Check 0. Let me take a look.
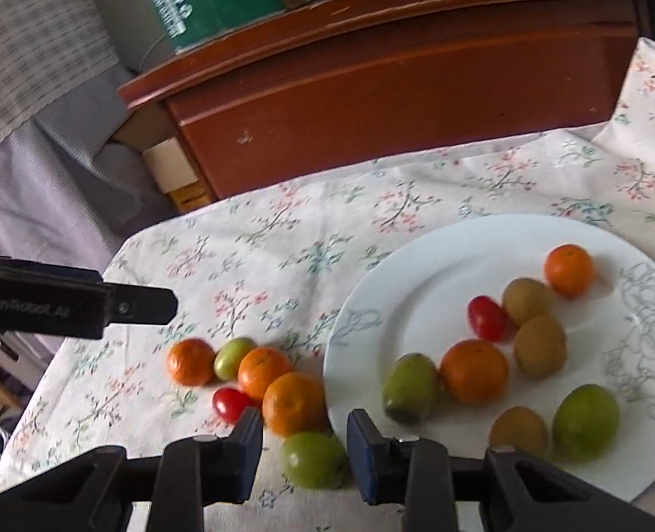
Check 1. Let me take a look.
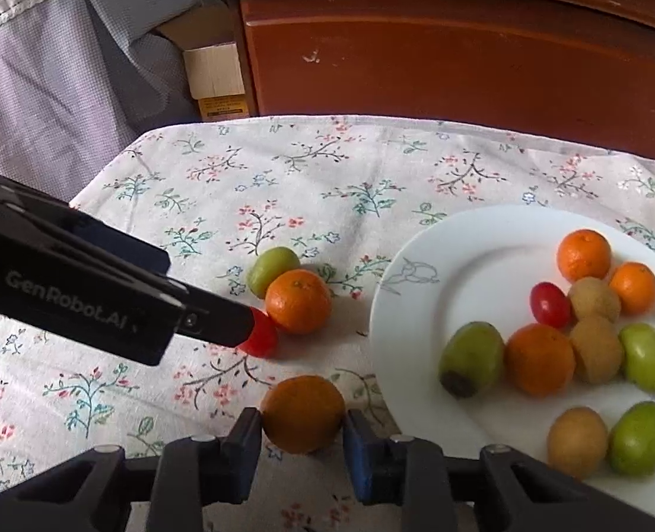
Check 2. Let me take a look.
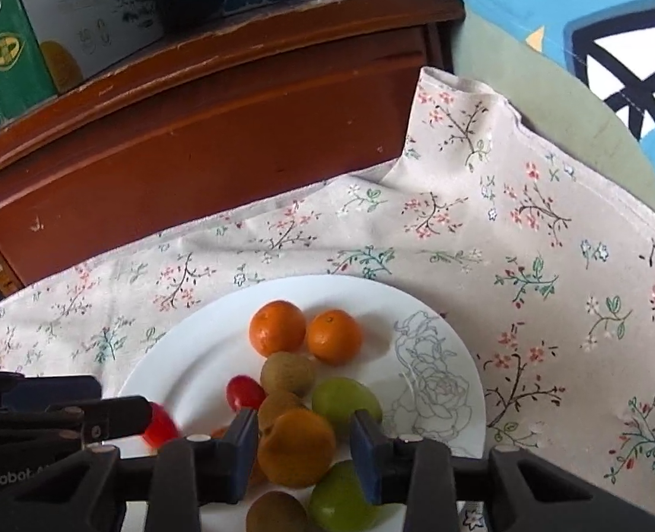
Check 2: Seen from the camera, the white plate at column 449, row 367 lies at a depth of 21.1 centimeters.
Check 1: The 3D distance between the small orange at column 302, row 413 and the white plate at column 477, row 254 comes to 15.1 centimeters.
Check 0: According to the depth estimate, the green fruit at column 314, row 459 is 18.5 centimeters from the camera.
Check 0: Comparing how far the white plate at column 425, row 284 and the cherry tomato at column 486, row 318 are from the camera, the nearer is the cherry tomato.
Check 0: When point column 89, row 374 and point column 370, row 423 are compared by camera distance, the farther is point column 89, row 374.
